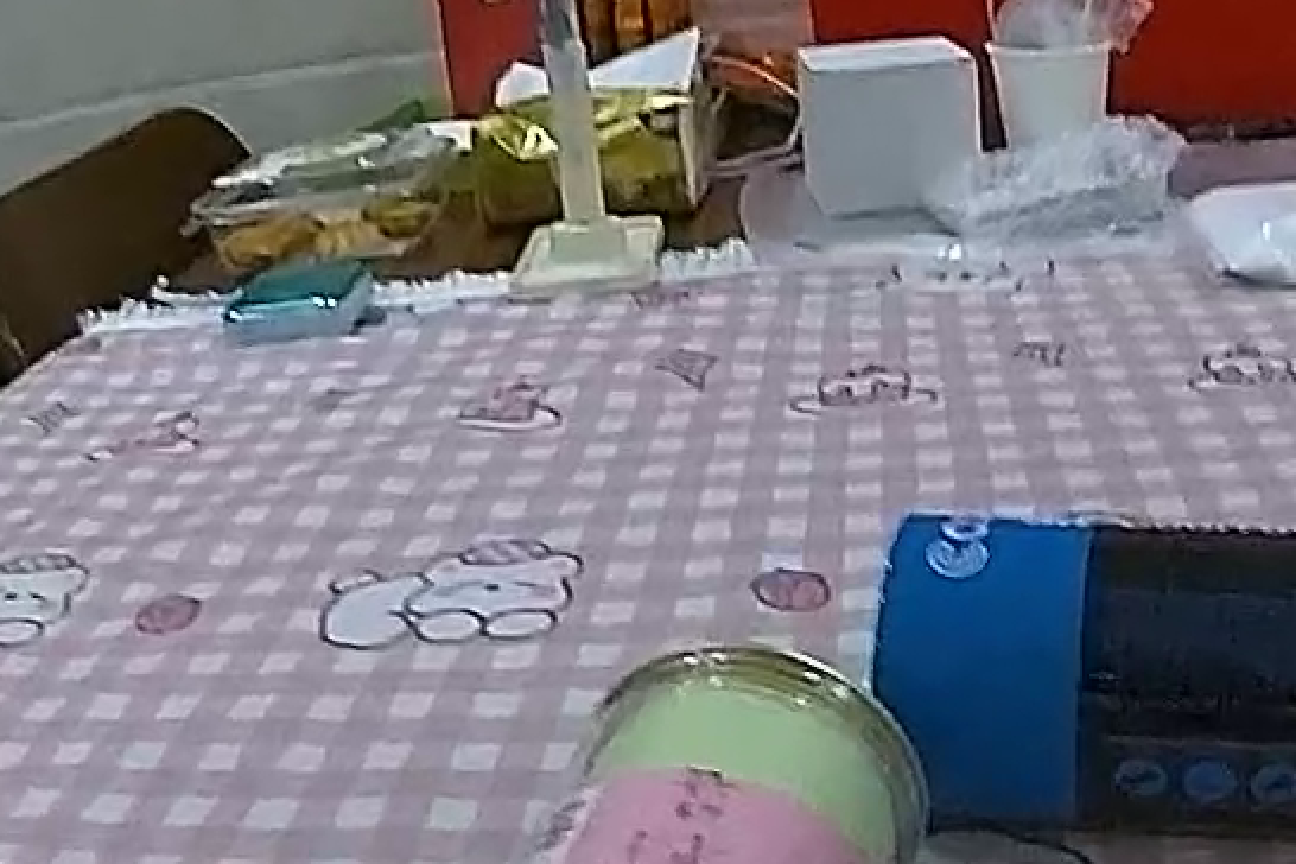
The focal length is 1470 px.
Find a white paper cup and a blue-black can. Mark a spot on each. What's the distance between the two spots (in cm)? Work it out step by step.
White paper cup: pixel (1047, 86), depth ≈ 79.8 cm
Blue-black can: pixel (1100, 675), depth ≈ 28.0 cm
Gap in the image plane ≈ 29.9 cm
Depth gap = 79.8 - 28.0 = 51.8 cm
Distance = sqrt(gap in the image plane^2 + depth gap^2) = sqrt(29.9^2 + 51.8^2) = 59.8 cm
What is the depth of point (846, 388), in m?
0.568
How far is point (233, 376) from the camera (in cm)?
65.4
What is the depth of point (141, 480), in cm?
55.2
